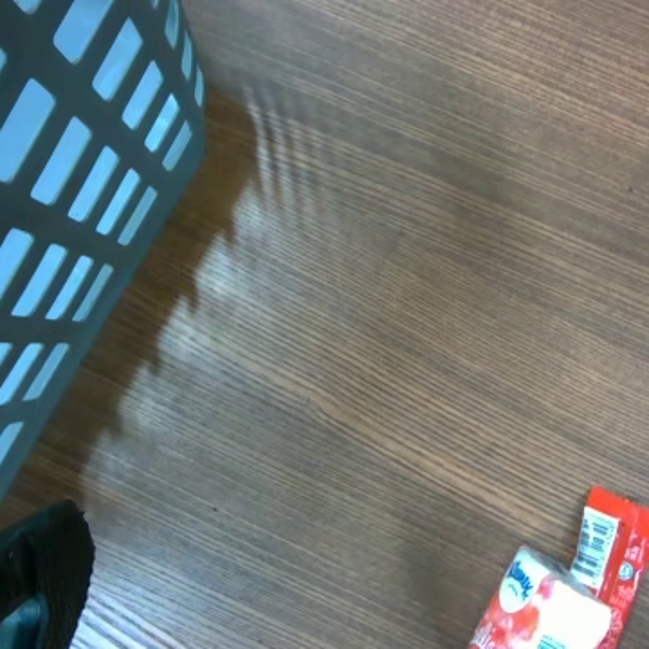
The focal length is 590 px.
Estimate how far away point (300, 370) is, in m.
0.285
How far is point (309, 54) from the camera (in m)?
0.302
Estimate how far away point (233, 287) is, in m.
0.290
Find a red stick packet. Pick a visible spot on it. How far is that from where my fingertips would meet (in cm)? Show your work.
Where the fingertips would meet: at (377, 533), depth ~ 9.5 cm
Red stick packet: at (621, 534), depth ~ 27.0 cm
Ahead = object depth - fingertip depth = 27.0 - 9.5 = 17.5 cm
Right of the fingertips ~ 11.1 cm
Down from the fingertips ~ 6.3 cm
Total distance = sqrt(ahead**2 + right**2 + down**2) = sqrt(17.5**2 + 11.1**2 + 6.3**2) = 21.7 cm
